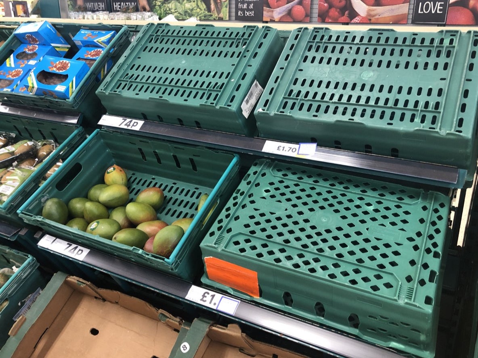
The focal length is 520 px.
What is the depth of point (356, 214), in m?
1.35
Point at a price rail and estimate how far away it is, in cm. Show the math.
Position in the image: (296, 152)
Endpoints: (101, 120), (465, 177)
Size in pixels = sqrt((465 - 101)**2 + (177 - 120)**2) = 368 px
Physical size ~ 101.2 cm
Distance from the camera = focal length * physical size / size in pixels = 520 * 101.2 / 368 = 143.0 cm
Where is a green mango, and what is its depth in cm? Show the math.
Position in the image: (131, 237)
Endpoints: (113, 236), (147, 239)
Size in pixels = sqrt((147 - 113)**2 + (239 - 236)**2) = 34 px
Physical size ~ 10.1 cm
Distance from the camera = focal length * physical size / size in pixels = 520 * 10.1 / 34 = 154.5 cm
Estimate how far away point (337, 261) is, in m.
1.26
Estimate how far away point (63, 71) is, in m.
1.82
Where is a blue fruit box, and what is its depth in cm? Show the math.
Position in the image: (56, 77)
Endpoints: (22, 85), (89, 69)
Size in pixels = sqrt((89 - 22)**2 + (85 - 69)**2) = 69 px
Physical size ~ 24.3 cm
Distance from the camera = focal length * physical size / size in pixels = 520 * 24.3 / 69 = 183.1 cm
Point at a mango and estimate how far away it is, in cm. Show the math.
Position in the image: (103, 228)
Endpoints: (86, 228), (120, 227)
Size in pixels = sqrt((120 - 86)**2 + (228 - 227)**2) = 34 px
Physical size ~ 10.5 cm
Distance from the camera = focal length * physical size / size in pixels = 520 * 10.5 / 34 = 160.6 cm
